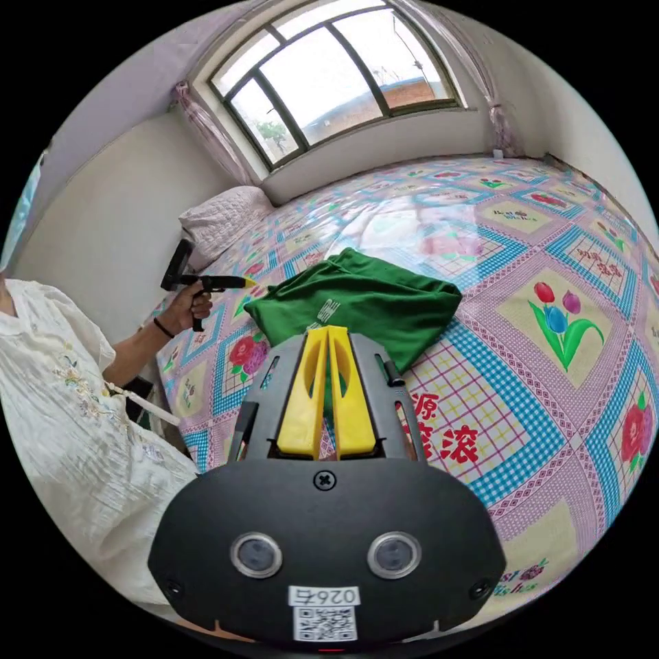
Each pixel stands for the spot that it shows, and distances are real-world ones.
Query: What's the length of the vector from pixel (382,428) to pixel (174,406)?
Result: 67 cm
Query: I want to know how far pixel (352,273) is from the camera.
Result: 39 cm
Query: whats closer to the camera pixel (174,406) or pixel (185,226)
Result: pixel (174,406)
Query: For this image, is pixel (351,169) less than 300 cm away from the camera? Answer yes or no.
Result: yes
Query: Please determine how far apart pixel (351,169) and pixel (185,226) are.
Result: 159 cm
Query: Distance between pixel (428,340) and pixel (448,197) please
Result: 59 cm
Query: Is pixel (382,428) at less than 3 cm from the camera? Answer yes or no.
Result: no
